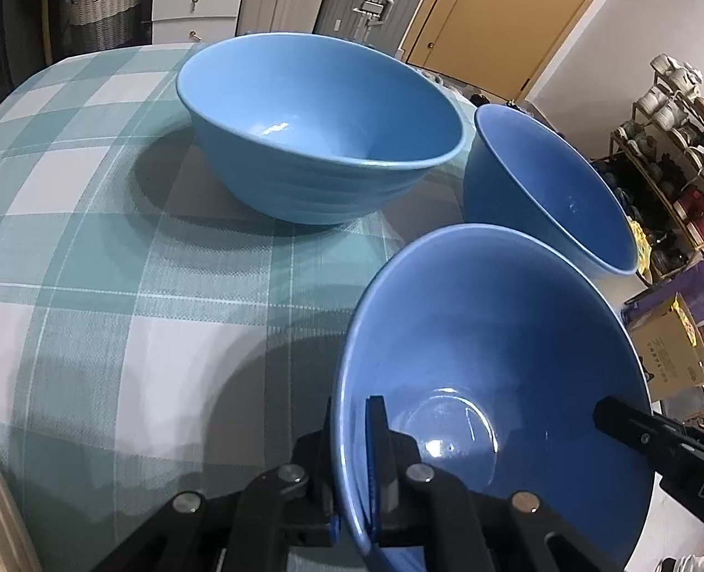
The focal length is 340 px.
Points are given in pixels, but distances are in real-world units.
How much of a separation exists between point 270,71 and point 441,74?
78.93 inches

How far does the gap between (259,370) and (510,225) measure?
16.9 centimetres

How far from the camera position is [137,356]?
0.480 feet

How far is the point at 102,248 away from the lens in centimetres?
16.9

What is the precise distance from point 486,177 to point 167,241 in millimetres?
201

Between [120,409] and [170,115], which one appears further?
[170,115]

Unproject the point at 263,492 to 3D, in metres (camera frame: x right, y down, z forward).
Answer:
(-0.021, 0.047, 0.065)

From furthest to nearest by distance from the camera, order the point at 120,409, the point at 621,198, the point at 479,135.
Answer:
the point at 621,198 → the point at 479,135 → the point at 120,409

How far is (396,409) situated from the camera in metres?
0.155

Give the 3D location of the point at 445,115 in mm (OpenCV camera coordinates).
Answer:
(60, -112, 197)

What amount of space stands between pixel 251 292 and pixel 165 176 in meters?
0.117

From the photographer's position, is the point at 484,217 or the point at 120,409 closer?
the point at 120,409

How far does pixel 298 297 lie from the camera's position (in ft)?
0.628

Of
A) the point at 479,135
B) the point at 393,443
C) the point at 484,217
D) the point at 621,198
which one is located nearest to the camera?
the point at 393,443

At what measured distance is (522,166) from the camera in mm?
272

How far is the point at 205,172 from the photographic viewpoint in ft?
0.725

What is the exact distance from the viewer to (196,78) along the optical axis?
153 millimetres

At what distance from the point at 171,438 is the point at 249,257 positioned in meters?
0.111

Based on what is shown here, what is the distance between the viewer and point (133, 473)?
117 millimetres

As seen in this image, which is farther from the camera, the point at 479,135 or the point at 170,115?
the point at 170,115

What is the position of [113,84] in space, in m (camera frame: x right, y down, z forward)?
(-0.262, -0.233, 0.257)

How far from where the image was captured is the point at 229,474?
13.3cm

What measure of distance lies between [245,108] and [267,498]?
0.236 metres
